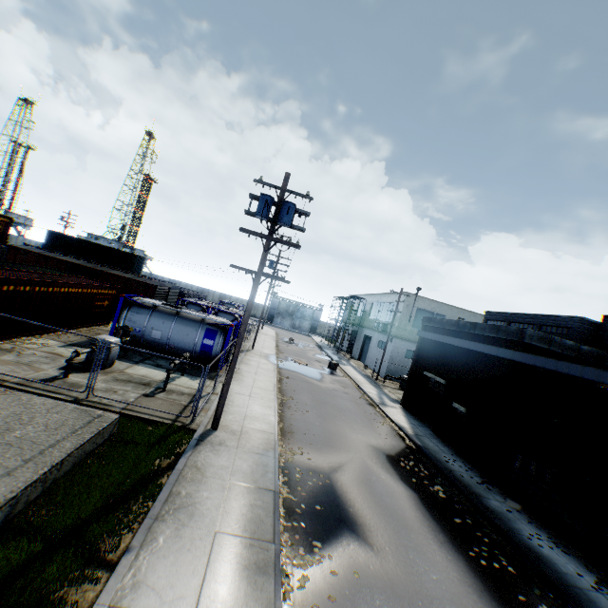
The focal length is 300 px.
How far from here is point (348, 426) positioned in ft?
53.5

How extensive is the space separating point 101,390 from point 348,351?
41877 mm

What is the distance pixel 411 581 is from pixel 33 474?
8.61 m

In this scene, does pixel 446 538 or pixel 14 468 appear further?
pixel 446 538

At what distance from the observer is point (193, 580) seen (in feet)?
17.9

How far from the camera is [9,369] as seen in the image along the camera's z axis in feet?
37.6

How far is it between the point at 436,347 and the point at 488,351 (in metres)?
6.91

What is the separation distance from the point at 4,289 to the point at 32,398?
734cm

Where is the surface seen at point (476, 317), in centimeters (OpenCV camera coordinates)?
(1953, 156, 3444)

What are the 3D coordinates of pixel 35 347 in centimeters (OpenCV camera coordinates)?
(-1267, 204, 1435)

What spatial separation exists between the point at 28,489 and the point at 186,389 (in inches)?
332

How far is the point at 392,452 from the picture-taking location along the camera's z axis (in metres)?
14.4

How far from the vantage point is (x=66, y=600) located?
15.3 feet

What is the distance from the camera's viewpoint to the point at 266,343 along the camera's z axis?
1404 inches

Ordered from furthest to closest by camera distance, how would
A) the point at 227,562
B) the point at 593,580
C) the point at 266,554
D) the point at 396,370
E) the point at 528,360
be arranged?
the point at 396,370, the point at 528,360, the point at 593,580, the point at 266,554, the point at 227,562

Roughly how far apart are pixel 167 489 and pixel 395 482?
832 centimetres

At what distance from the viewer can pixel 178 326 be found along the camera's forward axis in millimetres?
18688

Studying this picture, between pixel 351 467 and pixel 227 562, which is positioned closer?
pixel 227 562

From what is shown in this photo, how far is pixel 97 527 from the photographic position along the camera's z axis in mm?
6004

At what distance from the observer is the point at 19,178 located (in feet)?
251

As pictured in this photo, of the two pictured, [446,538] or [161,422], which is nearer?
[446,538]

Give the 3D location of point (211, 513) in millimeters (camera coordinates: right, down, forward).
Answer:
(-2185, 4942, 7172)

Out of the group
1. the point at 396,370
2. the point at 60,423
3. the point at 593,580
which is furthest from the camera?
the point at 396,370
